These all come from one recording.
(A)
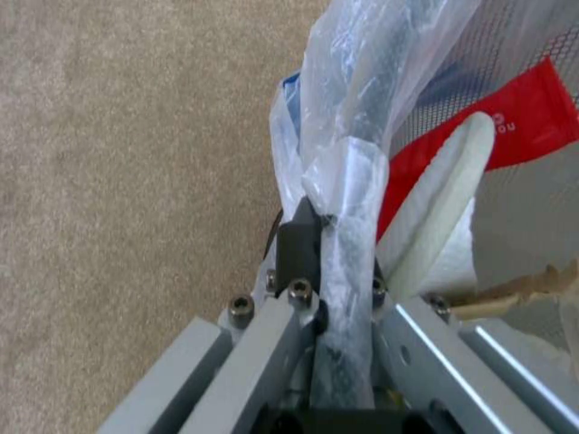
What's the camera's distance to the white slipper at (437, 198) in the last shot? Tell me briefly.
Close to 132 millimetres.
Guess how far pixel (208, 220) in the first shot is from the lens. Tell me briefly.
Looks like 410 millimetres.
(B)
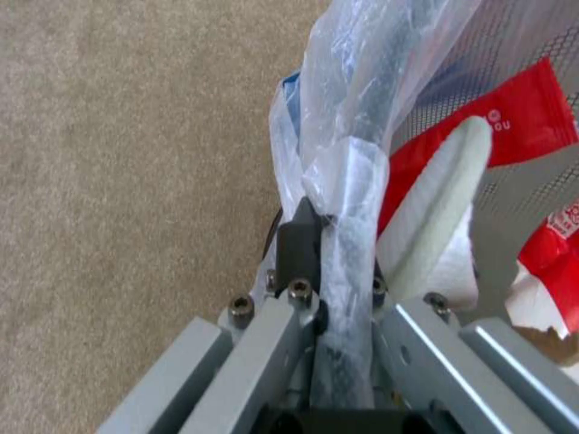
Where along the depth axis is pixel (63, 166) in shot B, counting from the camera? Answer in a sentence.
It's 378 millimetres away.
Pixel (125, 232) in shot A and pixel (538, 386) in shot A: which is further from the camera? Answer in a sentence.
Pixel (125, 232) in shot A is more distant.
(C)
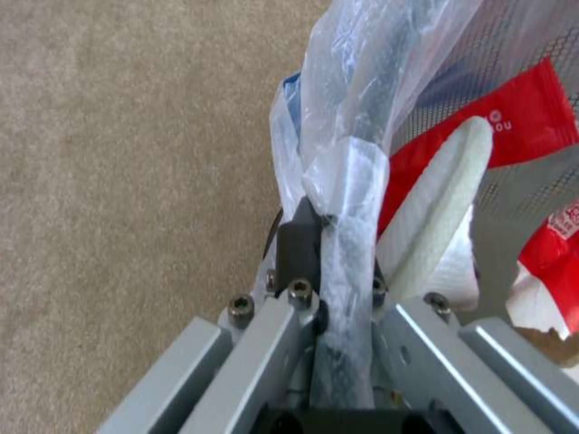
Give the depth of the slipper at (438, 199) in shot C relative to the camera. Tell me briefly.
About 136 millimetres from the camera.
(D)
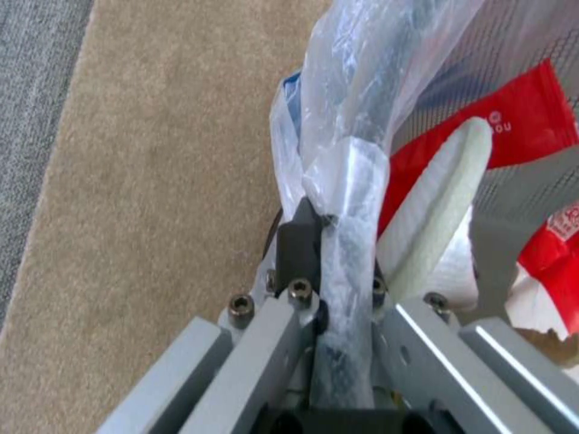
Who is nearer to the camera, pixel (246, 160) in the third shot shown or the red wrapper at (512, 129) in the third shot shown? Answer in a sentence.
The red wrapper at (512, 129) in the third shot shown is nearer.
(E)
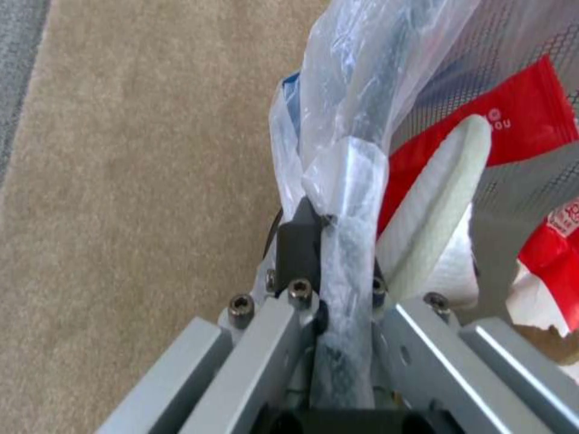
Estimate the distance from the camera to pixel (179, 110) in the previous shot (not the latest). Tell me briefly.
Roughly 442 millimetres from the viewpoint.
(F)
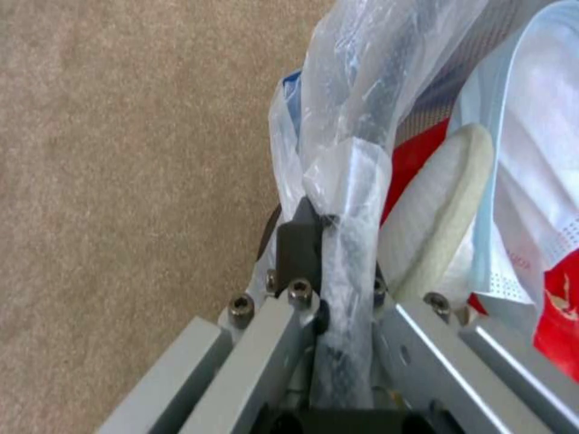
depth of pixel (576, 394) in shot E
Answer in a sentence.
It's roughly 65 millimetres from the lens.
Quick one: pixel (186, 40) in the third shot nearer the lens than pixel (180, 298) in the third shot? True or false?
false
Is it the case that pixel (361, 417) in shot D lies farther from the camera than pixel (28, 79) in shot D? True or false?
false
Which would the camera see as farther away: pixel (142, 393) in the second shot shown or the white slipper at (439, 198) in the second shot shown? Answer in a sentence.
The white slipper at (439, 198) in the second shot shown is the farther one.
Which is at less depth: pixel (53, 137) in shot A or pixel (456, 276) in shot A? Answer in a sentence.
That's pixel (456, 276) in shot A.
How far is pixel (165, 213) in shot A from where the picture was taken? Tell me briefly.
Approximately 402 millimetres.
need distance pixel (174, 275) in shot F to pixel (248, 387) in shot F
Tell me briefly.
344 millimetres or so.
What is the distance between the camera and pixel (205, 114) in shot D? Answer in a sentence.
It's about 448 millimetres away.
